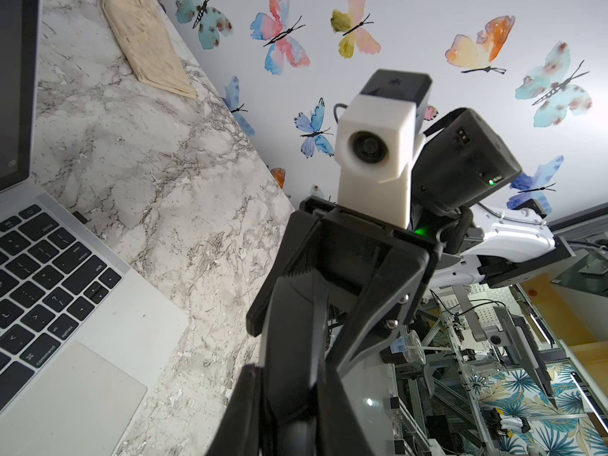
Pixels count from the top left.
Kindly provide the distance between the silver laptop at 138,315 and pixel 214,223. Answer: From the silver laptop at 138,315 to pixel 214,223 it is 200 millimetres.
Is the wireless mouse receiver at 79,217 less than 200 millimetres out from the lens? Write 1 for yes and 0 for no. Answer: 0
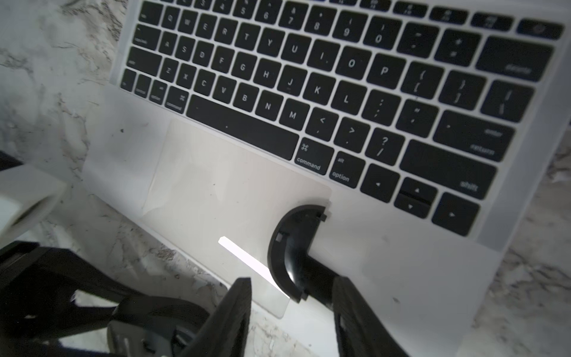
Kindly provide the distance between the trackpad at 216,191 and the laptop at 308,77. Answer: From the trackpad at 216,191 to the laptop at 308,77 it is 96 millimetres.
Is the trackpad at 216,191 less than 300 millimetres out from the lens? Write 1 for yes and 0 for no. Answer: 1
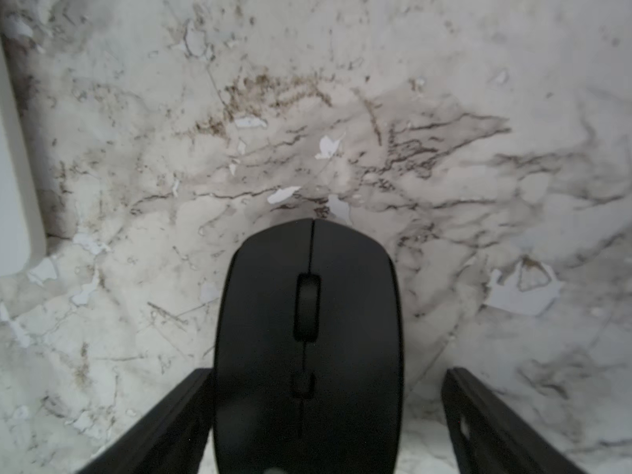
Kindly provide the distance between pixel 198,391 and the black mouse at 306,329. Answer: From pixel 198,391 to the black mouse at 306,329 it is 40 millimetres.
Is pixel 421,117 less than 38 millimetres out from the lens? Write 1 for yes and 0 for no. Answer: 0
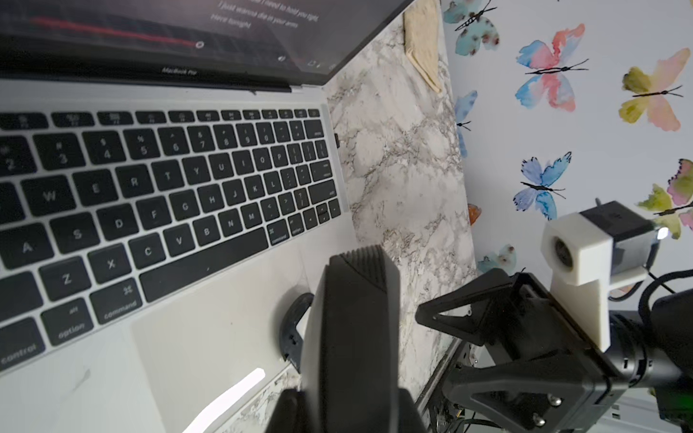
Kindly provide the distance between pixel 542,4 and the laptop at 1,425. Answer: From pixel 542,4 to the laptop at 1,425 it is 885 millimetres.
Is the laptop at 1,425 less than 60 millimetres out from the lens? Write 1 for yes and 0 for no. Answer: 0
